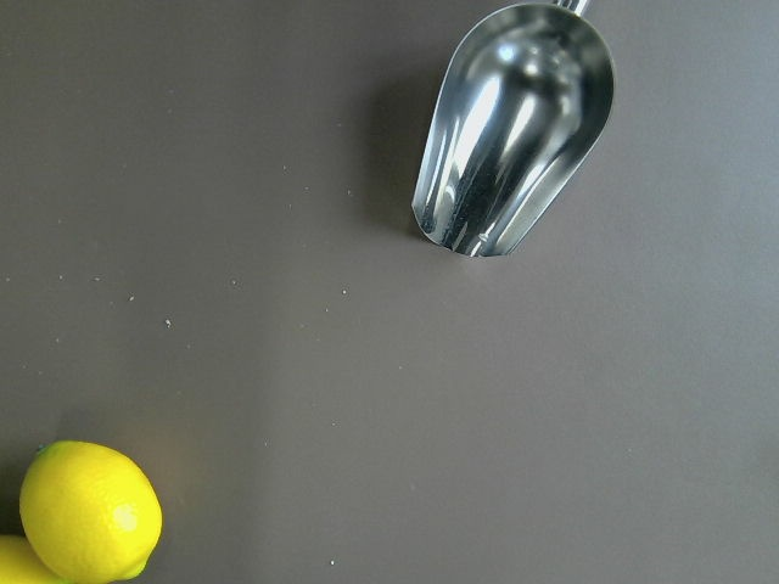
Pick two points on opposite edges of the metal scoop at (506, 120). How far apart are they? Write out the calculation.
Real size ≈ 9.3 cm
Opposite edges: (438, 98), (590, 149)
Size in the image = sqrt((590 - 438)^2 + (149 - 98)^2) = 160 px
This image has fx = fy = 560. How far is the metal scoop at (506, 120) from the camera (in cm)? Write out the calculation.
Distance from the camera = focal length * real size / size in the image = 560 * 9.3 / 160 = 32.5 cm
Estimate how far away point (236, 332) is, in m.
0.361
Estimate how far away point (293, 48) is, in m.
0.349
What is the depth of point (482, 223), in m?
0.350
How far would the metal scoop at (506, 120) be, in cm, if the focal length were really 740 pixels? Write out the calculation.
Distance from the camera = focal length * real size / size in the image = 740 * 9.3 / 160 = 43.0 cm
